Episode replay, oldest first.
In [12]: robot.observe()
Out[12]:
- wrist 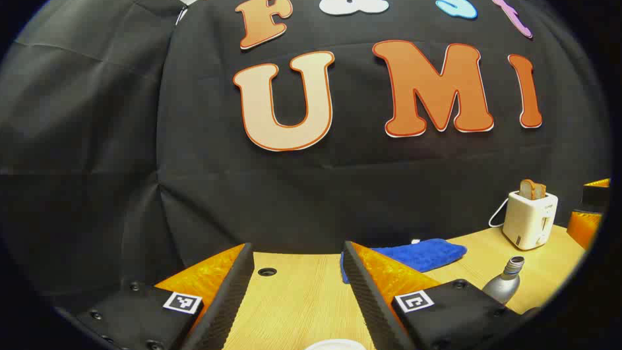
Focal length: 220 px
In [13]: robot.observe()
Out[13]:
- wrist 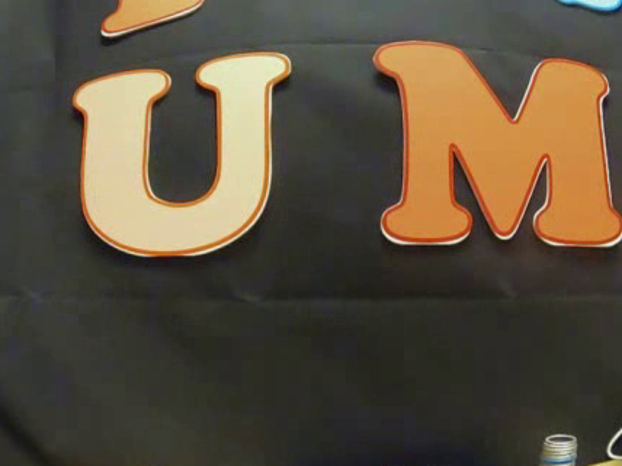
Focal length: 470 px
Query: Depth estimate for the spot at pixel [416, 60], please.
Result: 0.61 m.
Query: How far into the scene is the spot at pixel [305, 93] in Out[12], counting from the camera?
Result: 0.55 m.
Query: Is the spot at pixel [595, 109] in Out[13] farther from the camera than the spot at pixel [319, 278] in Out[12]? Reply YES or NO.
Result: YES.
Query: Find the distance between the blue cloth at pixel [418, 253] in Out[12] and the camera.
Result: 0.51 m.
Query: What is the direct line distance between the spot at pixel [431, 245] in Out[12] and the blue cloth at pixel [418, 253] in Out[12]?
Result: 0.07 m.
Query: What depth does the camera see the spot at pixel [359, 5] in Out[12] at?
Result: 0.46 m.
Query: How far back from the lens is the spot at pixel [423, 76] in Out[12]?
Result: 0.46 m.
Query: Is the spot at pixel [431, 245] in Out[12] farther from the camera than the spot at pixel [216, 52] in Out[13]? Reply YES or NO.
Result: NO.
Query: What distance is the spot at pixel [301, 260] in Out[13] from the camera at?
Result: 0.59 m.
